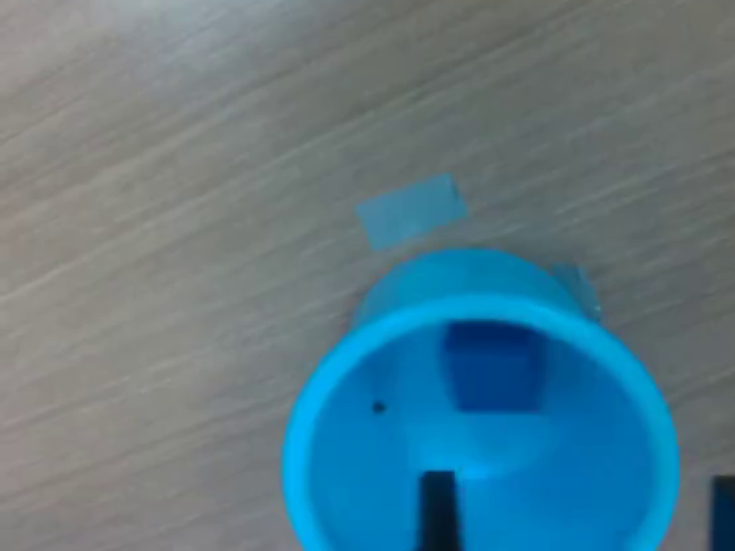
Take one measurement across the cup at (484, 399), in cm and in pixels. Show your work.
Physical size: about 8.7 cm
Edges: (298, 399), (662, 399)
Apparent size = 662 - 298 = 364 px
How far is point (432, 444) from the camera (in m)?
0.277
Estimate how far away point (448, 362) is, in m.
0.245
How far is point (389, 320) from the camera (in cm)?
19.0
